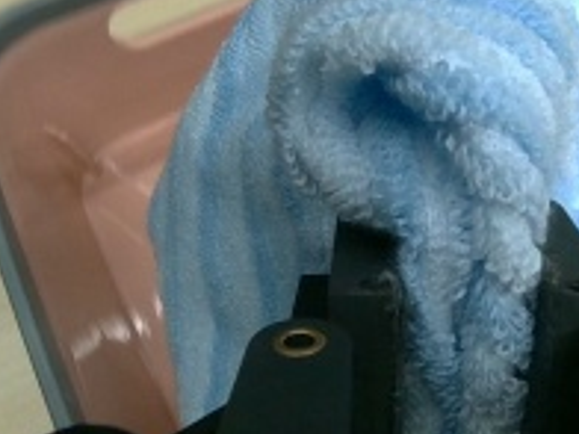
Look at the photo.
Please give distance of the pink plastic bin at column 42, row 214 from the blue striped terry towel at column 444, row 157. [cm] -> 19.6
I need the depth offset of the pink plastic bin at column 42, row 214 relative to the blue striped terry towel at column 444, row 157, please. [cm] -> 16.3
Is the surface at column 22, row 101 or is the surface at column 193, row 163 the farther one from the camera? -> surface at column 22, row 101
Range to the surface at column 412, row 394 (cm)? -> 8.4
